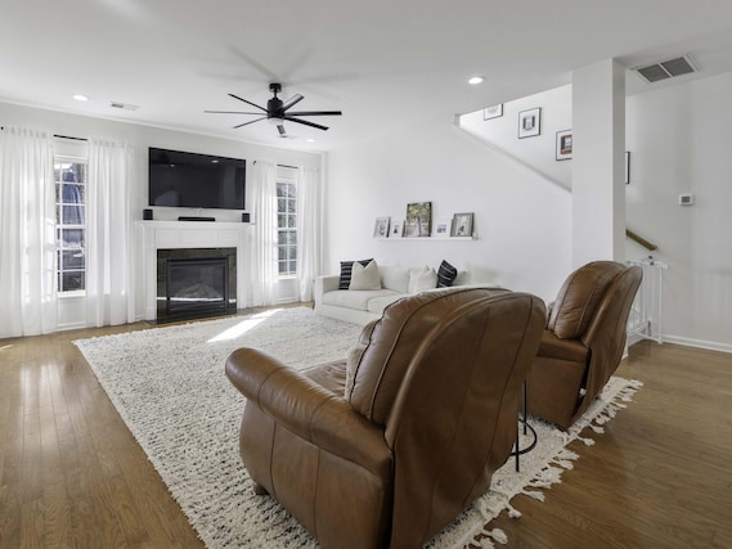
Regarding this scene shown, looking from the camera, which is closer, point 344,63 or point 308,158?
point 344,63

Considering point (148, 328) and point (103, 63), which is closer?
point (103, 63)

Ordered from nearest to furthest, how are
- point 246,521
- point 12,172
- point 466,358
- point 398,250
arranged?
point 466,358, point 246,521, point 12,172, point 398,250

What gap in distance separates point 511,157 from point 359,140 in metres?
2.52

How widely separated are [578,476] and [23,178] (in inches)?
224

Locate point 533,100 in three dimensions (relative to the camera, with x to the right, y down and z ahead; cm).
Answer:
(216, -225, 542)

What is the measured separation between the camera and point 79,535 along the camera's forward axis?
1486 millimetres

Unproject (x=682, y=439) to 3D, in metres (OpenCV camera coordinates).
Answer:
(1.72, 0.90, 2.32)

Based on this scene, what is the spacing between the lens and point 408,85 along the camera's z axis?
409 centimetres

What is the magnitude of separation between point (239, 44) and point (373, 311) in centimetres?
301

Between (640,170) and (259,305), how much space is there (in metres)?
5.23

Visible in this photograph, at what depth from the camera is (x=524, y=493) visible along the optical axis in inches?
70.9

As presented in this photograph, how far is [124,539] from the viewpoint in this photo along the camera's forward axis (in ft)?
4.83

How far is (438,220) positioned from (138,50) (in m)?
3.83

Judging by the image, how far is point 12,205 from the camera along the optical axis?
4.29 m

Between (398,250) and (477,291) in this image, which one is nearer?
(477,291)

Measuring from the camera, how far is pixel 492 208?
5019 mm

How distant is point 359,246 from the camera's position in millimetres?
6712

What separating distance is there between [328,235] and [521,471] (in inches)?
227

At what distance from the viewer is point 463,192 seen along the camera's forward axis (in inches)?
208

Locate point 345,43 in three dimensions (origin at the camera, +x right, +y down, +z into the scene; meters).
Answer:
(-0.16, -1.79, 3.17)

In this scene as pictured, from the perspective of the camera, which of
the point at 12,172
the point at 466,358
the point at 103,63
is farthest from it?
the point at 12,172

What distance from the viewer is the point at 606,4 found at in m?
2.72
